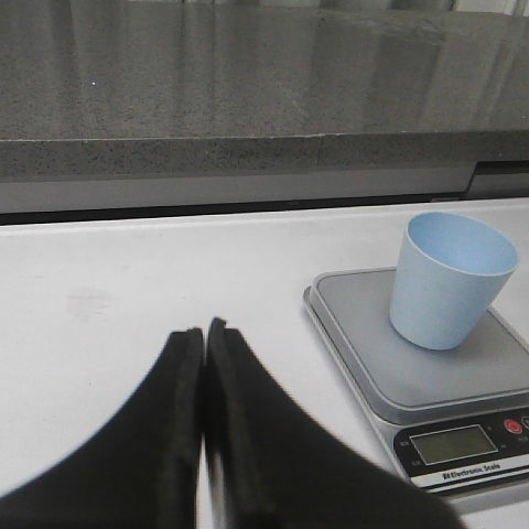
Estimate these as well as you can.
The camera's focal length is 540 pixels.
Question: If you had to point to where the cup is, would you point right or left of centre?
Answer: right

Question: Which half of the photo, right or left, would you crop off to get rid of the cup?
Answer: right

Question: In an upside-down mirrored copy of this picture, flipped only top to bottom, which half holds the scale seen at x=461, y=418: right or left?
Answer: right

